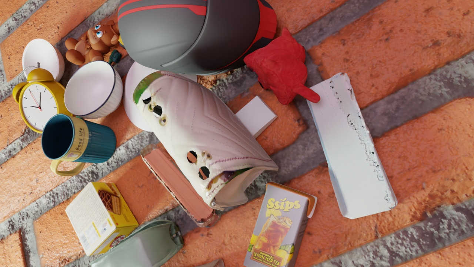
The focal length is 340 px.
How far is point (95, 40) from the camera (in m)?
0.67
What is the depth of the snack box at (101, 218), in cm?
62.5
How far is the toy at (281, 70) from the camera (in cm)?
49.8
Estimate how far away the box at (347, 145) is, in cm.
48.0
